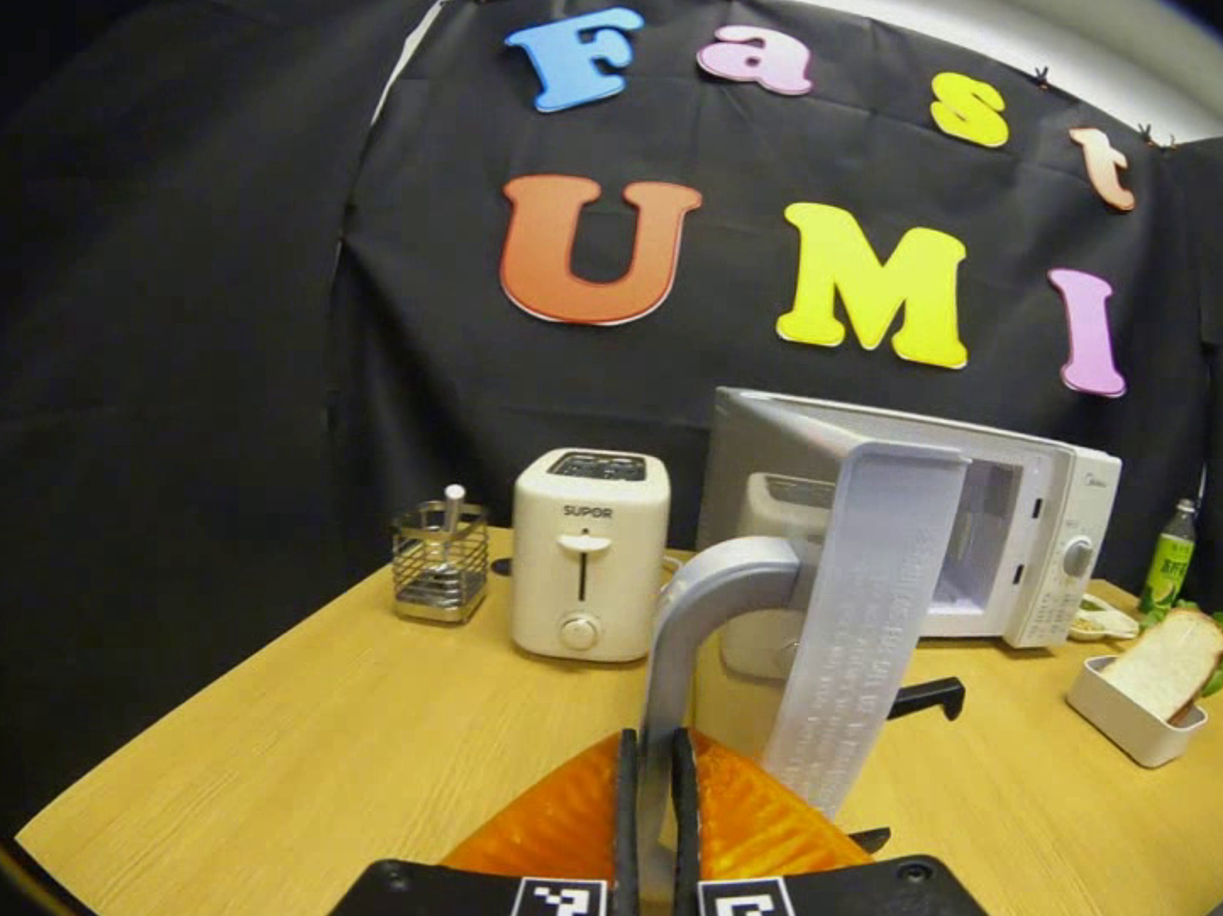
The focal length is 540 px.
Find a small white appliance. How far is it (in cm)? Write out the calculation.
Pixel: (593, 493)
Endpoints: (512, 552), (663, 557)
Span in the image = sqrt((663 - 512)**2 + (557 - 552)**2) = 151 px
True span ~ 11.2 cm
Distance from the camera = focal length * true span / span in the image = 540 * 11.2 / 151 = 40.1 cm
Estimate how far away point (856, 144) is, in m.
0.715
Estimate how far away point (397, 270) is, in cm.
68.8
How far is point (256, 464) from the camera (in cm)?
60.0
